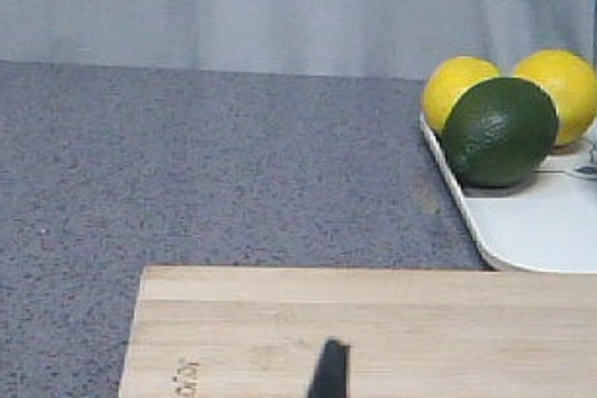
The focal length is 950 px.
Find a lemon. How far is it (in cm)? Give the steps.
Pixel: (461, 72)
Endpoints: (424, 115), (480, 58)
Size in the image = √((480 − 424)² + (115 − 58)²) = 80 px
True size ≈ 5.6 cm
Depth = focal length × true size ÷ size in the image = 950 × 5.6 ÷ 80 = 66.5 cm
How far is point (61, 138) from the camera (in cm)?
66.8
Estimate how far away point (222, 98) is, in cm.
76.8
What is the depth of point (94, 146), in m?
0.660
